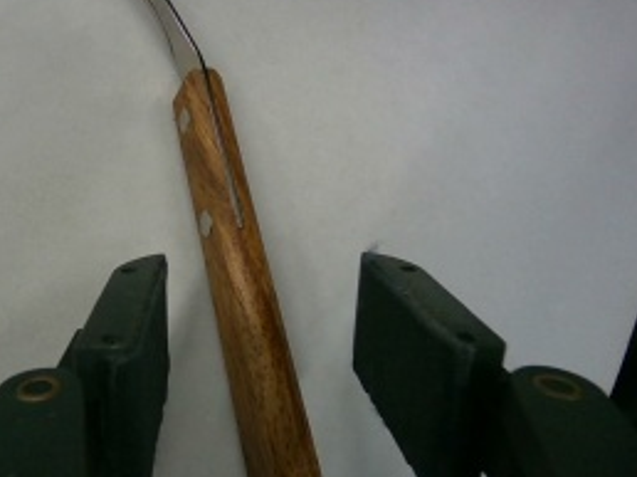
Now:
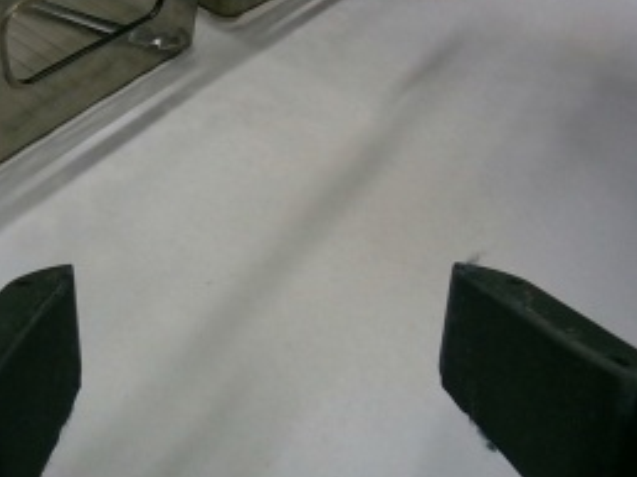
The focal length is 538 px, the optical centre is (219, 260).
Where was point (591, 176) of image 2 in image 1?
[579, 26]
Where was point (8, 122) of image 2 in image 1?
out of view
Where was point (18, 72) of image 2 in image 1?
out of view
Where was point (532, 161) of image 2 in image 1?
[479, 13]
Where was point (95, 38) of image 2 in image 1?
out of view
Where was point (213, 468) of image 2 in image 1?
out of view
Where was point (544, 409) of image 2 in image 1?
on the gripper
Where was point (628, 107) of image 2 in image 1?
out of view
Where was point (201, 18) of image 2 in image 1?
out of view
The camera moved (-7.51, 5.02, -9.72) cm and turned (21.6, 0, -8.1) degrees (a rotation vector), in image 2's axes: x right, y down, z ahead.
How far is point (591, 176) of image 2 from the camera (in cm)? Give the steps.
Same point in image 1: (579, 26)
Lens distortion: small
With the camera's turn undone = (579, 26) rotated by (-21.6, 0, 8.1) degrees = (568, 290)
Parallax in y = 290 - 176 = 114 px
Pixels from centre = 290 - 260 = 30 px
Depth = (focal length * move down - pixels from centre * move ahead) / parallax = (538 * 5.02 - 30 * (-9.72)) / 114 = (2700.76 - (-291.6)) / 114 = 2992.36 / 114 = 26.2 cm
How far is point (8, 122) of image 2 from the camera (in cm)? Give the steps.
Same point in image 1: out of view, so can't triangulate
Depth ≈ 20.2 cm
